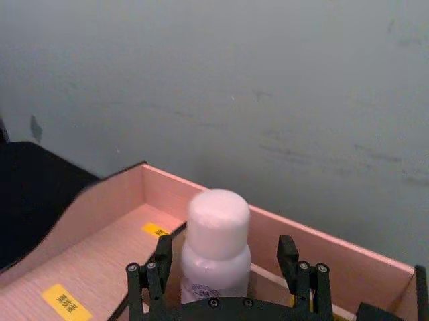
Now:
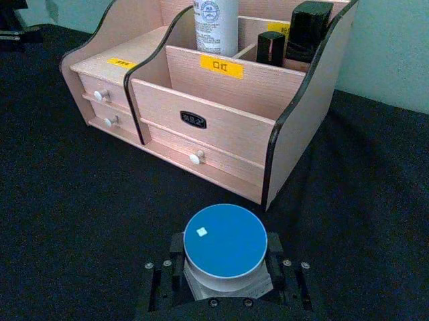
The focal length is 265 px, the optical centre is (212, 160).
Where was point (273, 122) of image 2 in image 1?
out of view
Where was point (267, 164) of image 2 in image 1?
out of view
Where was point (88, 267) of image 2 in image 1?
out of view
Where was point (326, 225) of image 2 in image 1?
out of view
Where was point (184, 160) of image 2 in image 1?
out of view
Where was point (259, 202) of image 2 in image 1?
out of view
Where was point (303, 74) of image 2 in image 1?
out of view
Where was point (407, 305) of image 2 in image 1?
out of view
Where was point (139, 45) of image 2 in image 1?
[104, 251]
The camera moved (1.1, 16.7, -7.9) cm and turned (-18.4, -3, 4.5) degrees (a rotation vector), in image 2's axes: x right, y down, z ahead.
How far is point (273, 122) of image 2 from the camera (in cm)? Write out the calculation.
Same point in image 1: out of view, so can't triangulate
Depth: about 19.9 cm
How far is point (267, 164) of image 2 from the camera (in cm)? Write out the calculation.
Same point in image 1: out of view, so can't triangulate
Depth: about 20.5 cm
